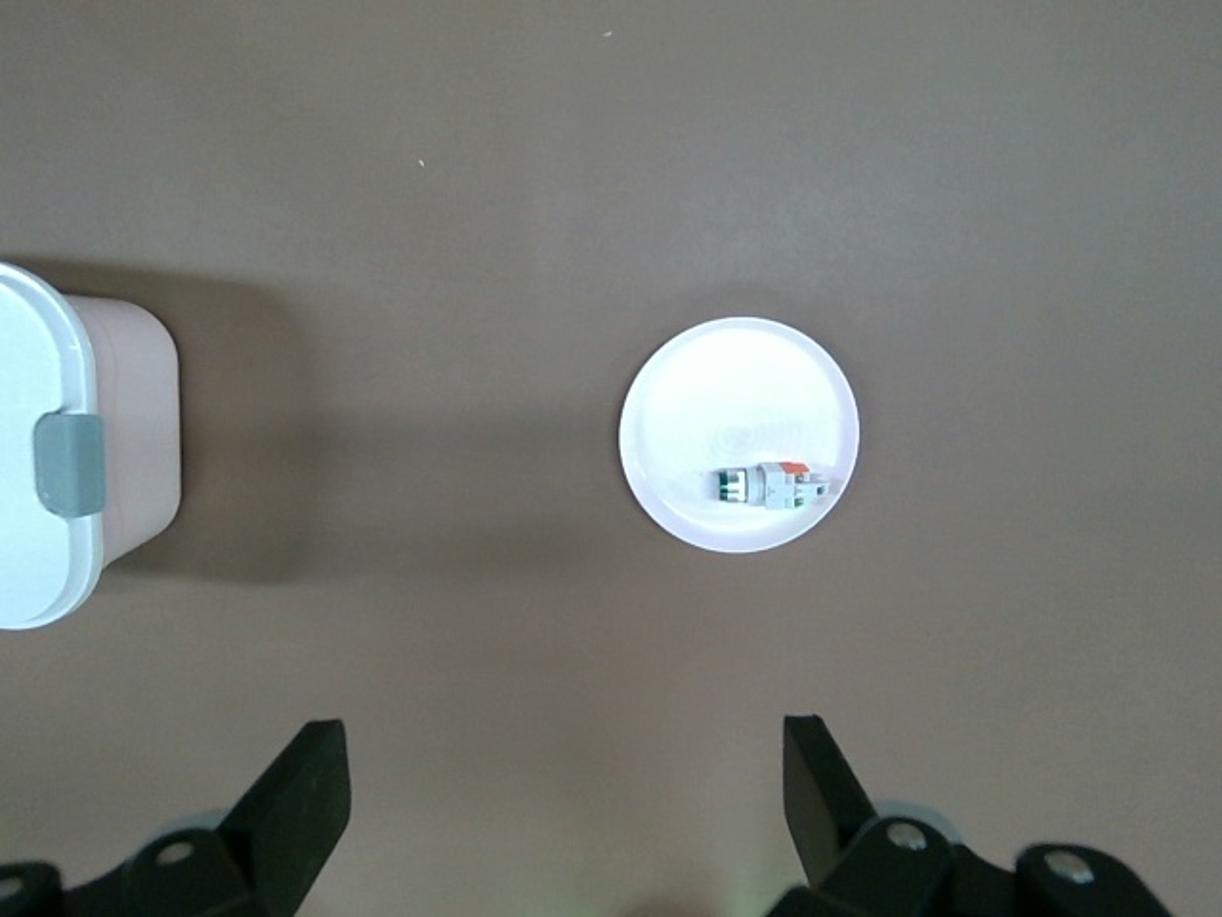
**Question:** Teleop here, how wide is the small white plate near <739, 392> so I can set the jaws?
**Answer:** 18.7 cm

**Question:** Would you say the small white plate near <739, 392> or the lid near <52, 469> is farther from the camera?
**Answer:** the small white plate

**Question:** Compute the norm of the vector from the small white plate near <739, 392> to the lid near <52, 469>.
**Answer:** 46.7 cm

